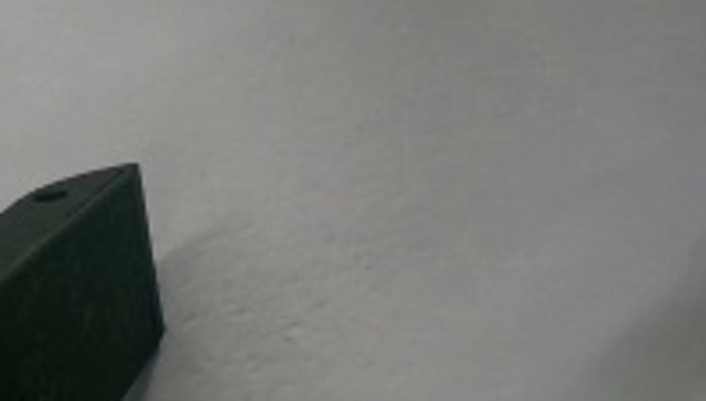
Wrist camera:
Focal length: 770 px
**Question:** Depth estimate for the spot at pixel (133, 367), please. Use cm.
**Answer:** Its depth is about 8.8 cm.

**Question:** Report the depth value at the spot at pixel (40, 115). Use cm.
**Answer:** It's 11.6 cm away.

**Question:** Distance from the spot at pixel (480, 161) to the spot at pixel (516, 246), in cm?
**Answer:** Looks like 1.4 cm.

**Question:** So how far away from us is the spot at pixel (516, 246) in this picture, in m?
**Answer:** It's 0.101 m away.

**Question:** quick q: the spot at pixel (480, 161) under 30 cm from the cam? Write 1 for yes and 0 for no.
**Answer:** 1

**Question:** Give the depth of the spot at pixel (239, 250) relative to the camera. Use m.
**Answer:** About 0.104 m.

